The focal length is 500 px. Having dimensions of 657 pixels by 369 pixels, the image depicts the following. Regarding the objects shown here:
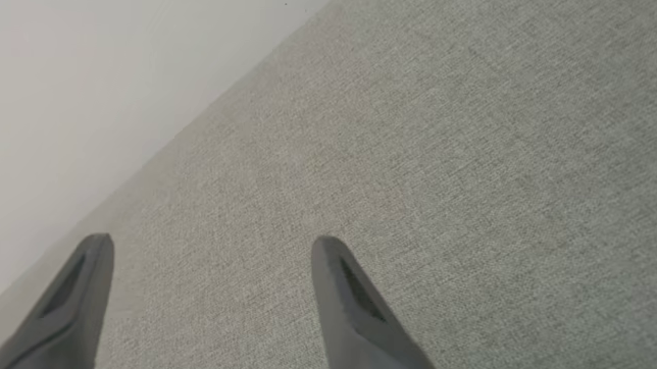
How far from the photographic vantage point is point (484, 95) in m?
0.24

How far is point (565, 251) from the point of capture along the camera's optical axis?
0.18 metres

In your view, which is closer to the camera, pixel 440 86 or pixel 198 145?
pixel 440 86

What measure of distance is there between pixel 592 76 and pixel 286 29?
0.47 metres

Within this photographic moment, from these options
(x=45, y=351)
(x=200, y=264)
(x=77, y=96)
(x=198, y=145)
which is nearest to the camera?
(x=45, y=351)

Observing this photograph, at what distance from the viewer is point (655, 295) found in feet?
0.54

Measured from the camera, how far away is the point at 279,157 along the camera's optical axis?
302 mm

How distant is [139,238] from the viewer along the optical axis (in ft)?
1.15

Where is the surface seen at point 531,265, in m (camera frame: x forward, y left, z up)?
(0.187, -0.065, -0.026)

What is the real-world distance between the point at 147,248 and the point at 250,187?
95mm

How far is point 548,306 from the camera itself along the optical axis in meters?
0.18

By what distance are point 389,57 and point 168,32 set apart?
39.0 cm

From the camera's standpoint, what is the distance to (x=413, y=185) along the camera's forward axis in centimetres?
23.2

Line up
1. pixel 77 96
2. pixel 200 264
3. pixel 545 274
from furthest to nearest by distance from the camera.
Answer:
pixel 77 96 → pixel 200 264 → pixel 545 274

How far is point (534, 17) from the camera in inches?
9.83

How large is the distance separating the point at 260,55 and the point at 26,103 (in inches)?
12.51

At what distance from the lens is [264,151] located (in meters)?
0.32

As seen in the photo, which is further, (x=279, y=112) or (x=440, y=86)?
(x=279, y=112)

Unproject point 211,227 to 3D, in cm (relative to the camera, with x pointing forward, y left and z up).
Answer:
(30.0, 7.0, -2.7)

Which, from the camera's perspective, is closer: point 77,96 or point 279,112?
point 279,112

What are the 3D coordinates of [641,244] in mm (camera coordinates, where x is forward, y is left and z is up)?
(173, -90, -17)

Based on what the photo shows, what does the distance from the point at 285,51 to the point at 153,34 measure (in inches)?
10.62
